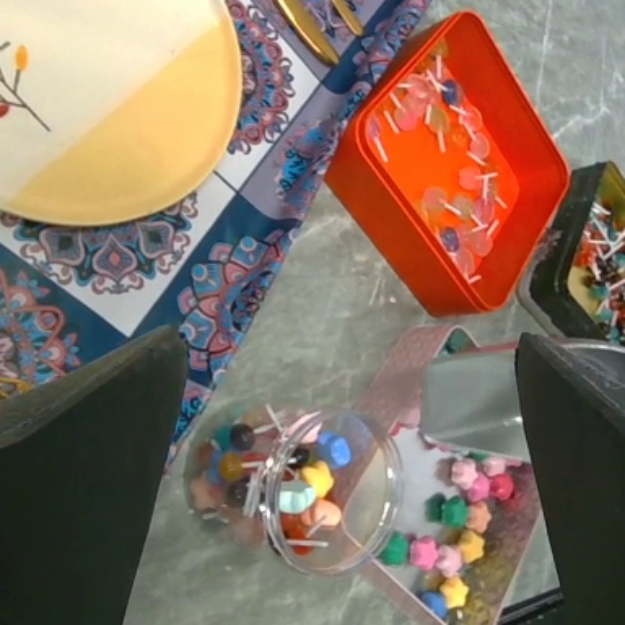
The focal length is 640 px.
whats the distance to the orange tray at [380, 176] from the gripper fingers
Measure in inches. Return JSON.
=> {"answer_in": 11.5}
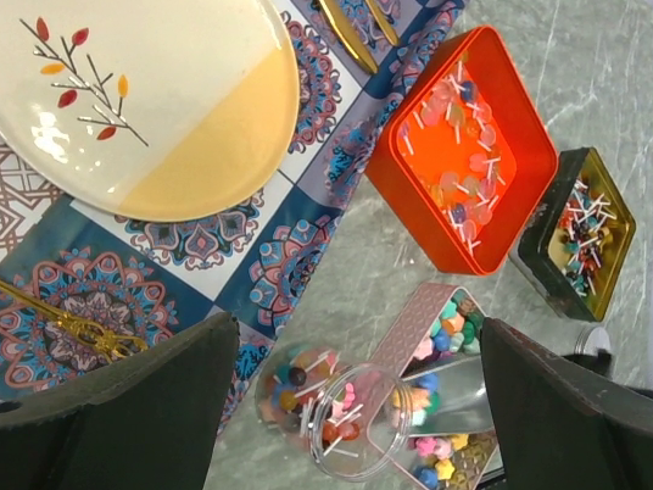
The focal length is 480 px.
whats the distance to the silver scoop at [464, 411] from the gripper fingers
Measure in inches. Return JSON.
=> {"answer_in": 14.9}
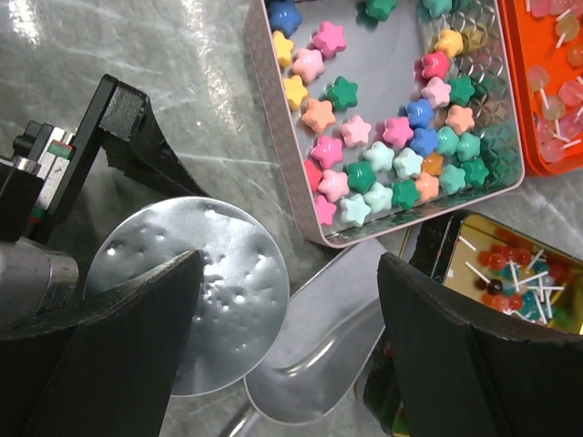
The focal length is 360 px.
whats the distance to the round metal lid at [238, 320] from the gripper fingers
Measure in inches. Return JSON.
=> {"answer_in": 1.5}
